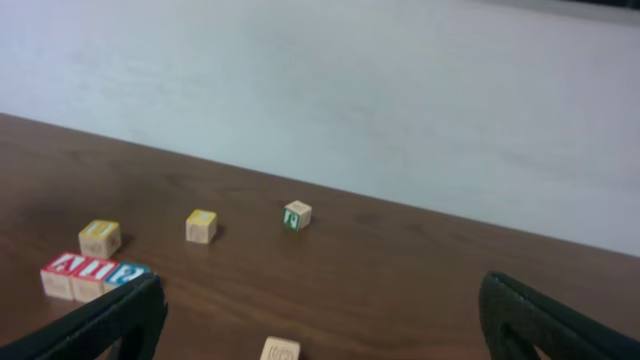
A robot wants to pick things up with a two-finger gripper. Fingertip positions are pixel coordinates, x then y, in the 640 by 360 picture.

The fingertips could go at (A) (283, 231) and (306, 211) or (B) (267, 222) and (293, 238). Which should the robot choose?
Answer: A

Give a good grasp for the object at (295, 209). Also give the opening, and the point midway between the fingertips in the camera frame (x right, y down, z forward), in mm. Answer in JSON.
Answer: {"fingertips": [[277, 214], [311, 230]], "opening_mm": 62, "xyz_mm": [-34, 66, 488]}

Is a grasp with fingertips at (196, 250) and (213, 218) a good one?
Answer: Yes

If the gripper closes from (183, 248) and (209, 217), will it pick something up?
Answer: Yes

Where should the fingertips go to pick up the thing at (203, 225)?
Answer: [[182, 228], [220, 236]]

